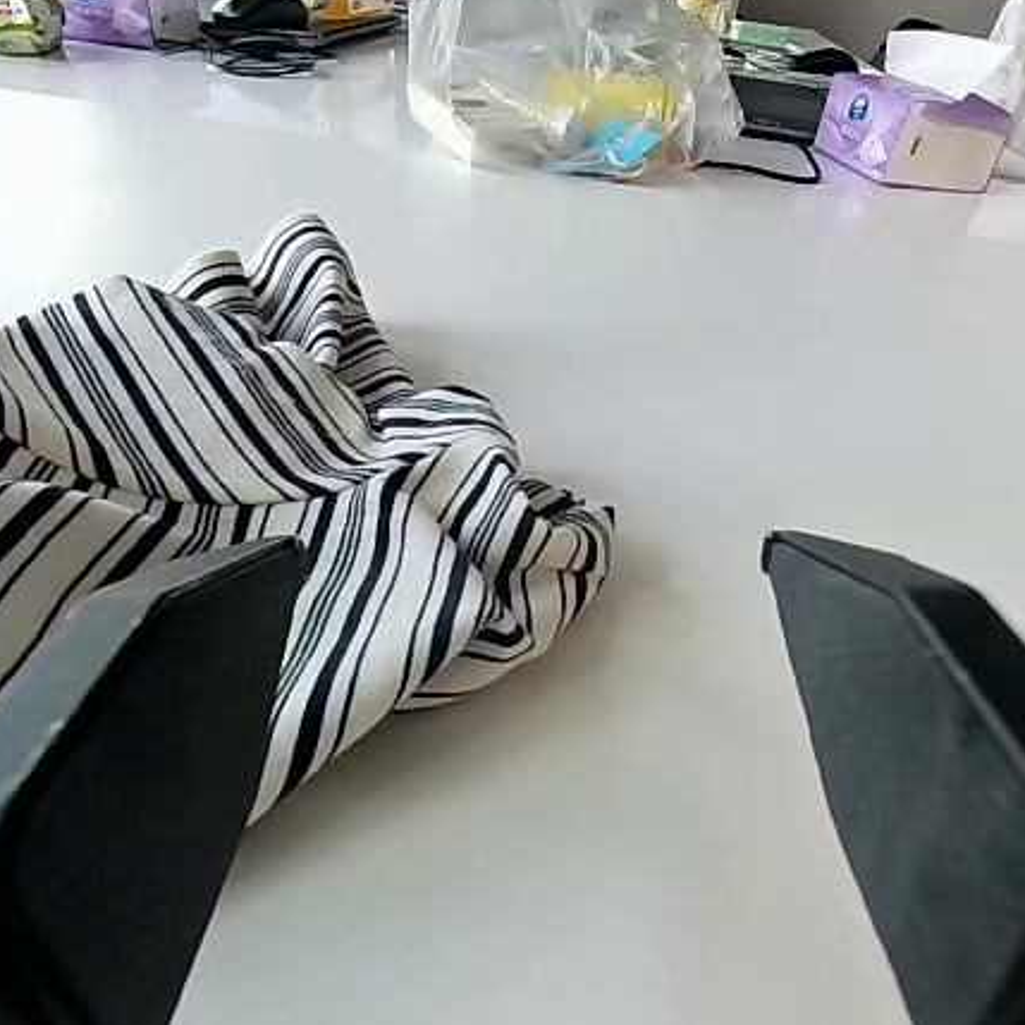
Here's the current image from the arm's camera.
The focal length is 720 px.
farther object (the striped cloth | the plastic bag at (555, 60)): The plastic bag.
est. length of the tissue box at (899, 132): 14.4 cm.
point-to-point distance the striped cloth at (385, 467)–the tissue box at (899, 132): 57.5 cm.
